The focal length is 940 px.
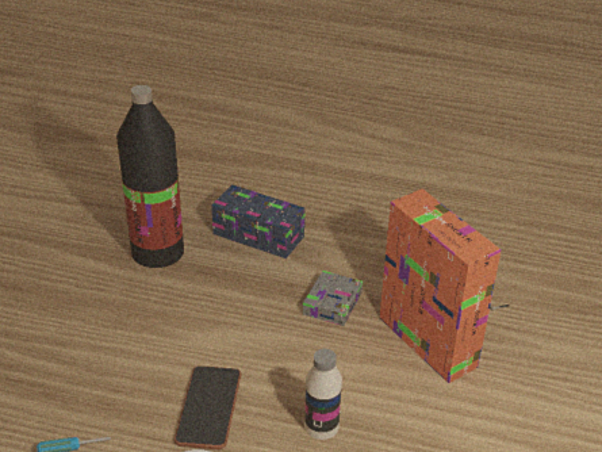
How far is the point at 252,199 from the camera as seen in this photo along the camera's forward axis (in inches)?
64.59

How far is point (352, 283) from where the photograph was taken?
1.527 meters

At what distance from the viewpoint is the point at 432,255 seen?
51.73 inches

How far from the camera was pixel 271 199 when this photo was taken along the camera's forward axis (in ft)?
5.386

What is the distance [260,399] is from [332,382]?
16.1 cm

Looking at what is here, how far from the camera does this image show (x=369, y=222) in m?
1.702

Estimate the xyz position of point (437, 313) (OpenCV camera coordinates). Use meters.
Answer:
(0.198, 0.126, 1.352)

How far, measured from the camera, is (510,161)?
187.0cm

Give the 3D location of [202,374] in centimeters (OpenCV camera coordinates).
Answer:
(-14.5, 21.7, 139.2)

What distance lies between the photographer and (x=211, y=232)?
5.486 feet

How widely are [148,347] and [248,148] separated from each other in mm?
569

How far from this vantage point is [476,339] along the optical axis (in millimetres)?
1368

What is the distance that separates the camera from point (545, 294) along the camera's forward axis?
155.4cm

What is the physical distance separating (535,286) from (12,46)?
4.304ft

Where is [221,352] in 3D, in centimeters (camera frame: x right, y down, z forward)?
(-12.1, 19.2, 143.9)
